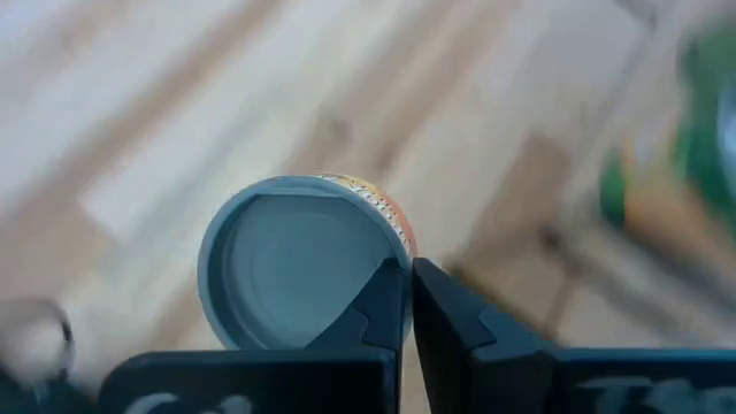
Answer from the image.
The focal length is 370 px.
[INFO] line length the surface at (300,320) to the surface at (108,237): 227 millimeters.
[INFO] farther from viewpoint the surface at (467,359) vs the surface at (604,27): The surface at (604,27).
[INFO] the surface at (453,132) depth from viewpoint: 338 millimeters.
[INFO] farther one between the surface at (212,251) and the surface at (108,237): The surface at (108,237).
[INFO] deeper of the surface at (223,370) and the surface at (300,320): The surface at (300,320).
